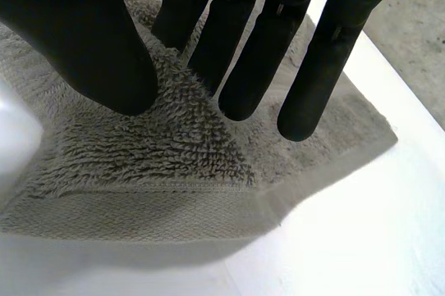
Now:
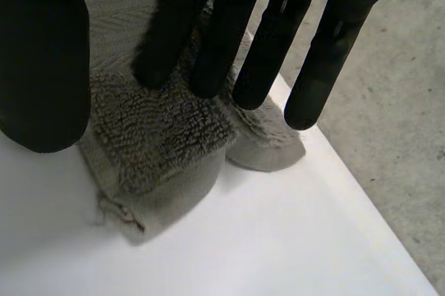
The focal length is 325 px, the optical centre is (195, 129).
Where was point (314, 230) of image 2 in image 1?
[420, 191]
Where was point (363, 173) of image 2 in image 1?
out of view
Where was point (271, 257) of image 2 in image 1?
[391, 199]
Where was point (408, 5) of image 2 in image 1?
out of view
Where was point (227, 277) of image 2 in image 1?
[369, 203]
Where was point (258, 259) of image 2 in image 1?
[384, 199]
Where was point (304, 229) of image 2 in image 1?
[413, 189]
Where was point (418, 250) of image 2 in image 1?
out of view
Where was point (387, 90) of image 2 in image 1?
out of view
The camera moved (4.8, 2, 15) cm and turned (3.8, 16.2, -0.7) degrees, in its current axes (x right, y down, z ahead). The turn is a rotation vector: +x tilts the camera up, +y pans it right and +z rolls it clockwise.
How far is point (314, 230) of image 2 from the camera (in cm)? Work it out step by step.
Same point in image 1: (420, 191)
Lens distortion: small
Without the rotation = (420, 191) rotated by (-3.8, -16.2, 0.7) degrees = (305, 206)
Parallax in y = 206 − 230 = -24 px
Pixels from centre = 206 − 129 = 77 px
Depth = (focal length × move down − pixels from centre × move ahead) / parallax = (325 × 2 − 77 × 15) / (-24) = (650 − 1155) / (-24) = -505 / (-24) = 21.0 cm
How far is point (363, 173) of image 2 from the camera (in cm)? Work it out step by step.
Same point in image 1: out of view, so can't triangulate
Depth by eye ≈ 45.0 cm
